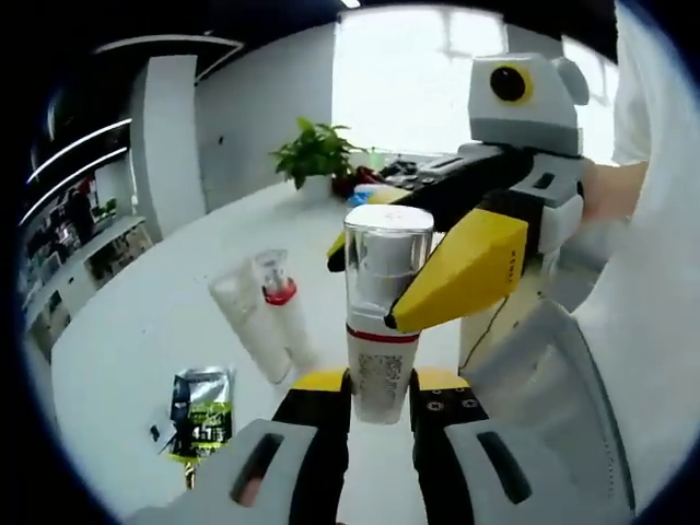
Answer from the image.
Range to the point at (x=269, y=268) (centimeters)?
22.1 cm.

What's the camera's distance to the white pump bottle at (x=380, y=372) (centimeters)?
8.8 cm.

Estimate the distance from the camera to the point at (x=469, y=163). Report lengths in centimeters.
10.8 cm.

